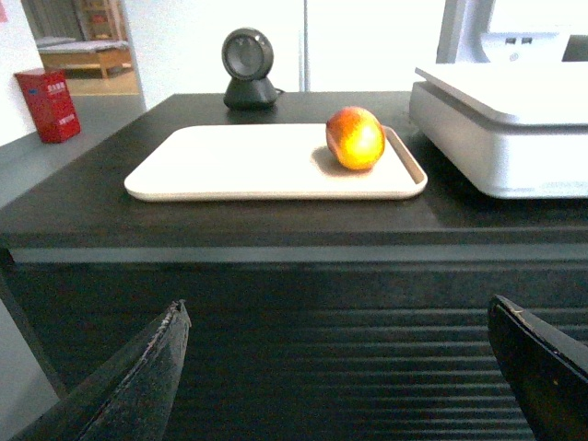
1. how far apart point <253, 36> and the black scanner at pixel <248, 70>
Answer in metres.
0.06 m
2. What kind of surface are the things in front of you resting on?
They are resting on a dark, flat countertop.
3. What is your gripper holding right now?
Your gripper isn't holding anything; its jaws are open and empty.
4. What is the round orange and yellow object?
A piece of fruit, perhaps a mango
